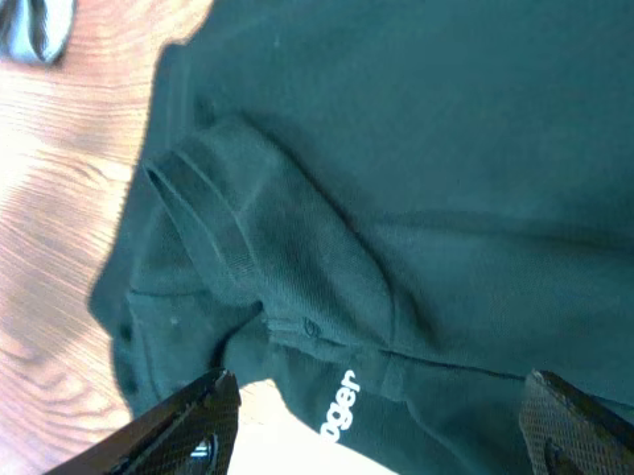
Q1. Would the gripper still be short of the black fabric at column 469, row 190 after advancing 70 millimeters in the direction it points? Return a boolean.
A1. True

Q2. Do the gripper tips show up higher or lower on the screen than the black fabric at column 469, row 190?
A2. Lower

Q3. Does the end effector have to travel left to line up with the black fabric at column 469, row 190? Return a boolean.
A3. False

